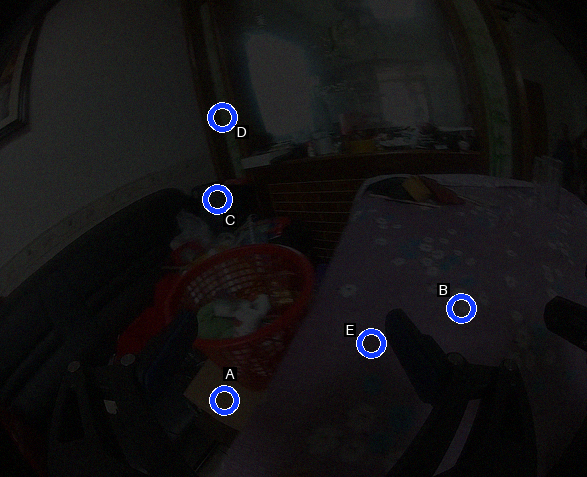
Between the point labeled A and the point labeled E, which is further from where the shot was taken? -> the point labeled A
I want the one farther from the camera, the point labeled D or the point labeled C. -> the point labeled D
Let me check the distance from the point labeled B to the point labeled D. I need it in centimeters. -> 154.3 cm
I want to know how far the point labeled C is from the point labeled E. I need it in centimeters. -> 103.8 cm
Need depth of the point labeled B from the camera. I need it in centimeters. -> 20.0 cm
